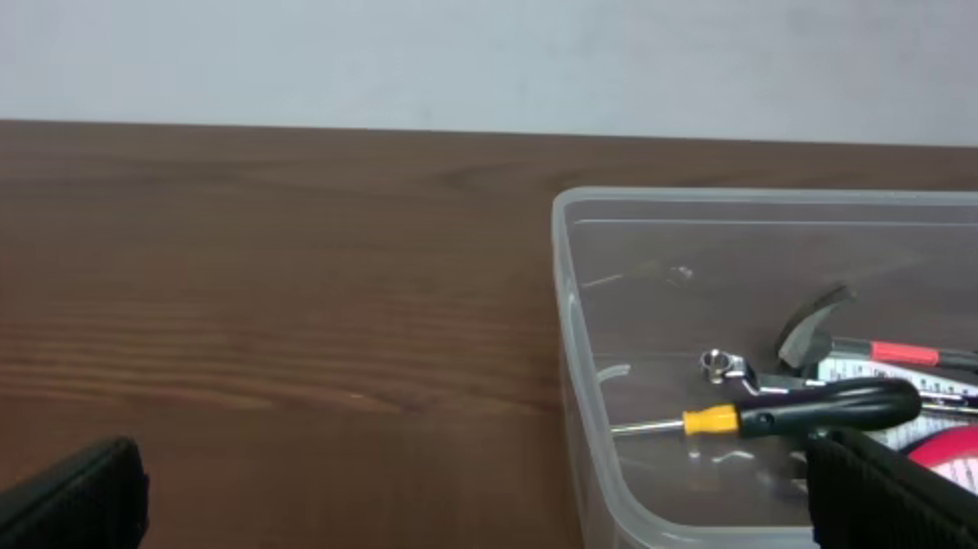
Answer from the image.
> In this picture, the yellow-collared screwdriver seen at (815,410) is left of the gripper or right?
right
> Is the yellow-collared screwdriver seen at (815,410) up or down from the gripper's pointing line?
down
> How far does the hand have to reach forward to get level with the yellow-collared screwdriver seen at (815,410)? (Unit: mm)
145
